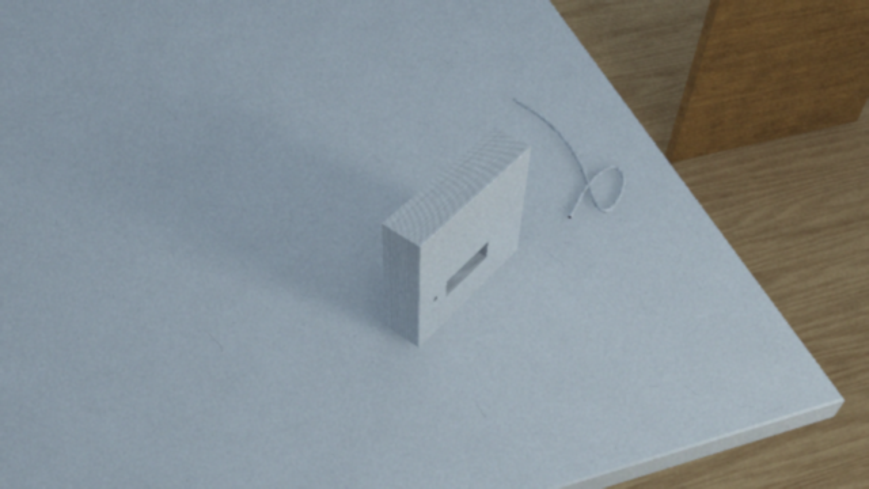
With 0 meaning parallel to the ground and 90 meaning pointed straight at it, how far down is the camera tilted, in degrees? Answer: 48
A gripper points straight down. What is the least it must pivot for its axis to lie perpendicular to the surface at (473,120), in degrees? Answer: 0
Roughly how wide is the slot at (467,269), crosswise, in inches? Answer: 0.8
